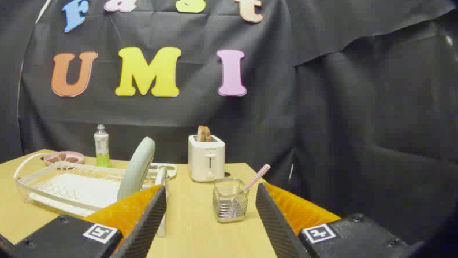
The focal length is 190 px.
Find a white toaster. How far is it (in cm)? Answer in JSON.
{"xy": [206, 158], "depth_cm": 65.2}
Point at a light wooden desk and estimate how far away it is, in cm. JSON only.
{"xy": [197, 249], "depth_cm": 26.5}
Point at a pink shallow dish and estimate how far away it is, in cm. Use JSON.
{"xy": [63, 157], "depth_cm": 63.5}
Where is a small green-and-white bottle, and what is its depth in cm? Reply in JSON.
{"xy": [102, 146], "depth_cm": 64.8}
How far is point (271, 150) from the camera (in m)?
1.081
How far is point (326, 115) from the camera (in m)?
0.810
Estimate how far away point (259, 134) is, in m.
1.073
